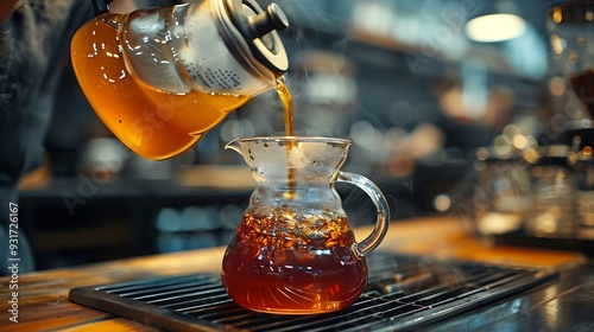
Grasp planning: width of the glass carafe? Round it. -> 0.11 m.
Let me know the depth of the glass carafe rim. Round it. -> 0.72 m.
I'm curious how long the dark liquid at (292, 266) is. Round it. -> 0.11 m.
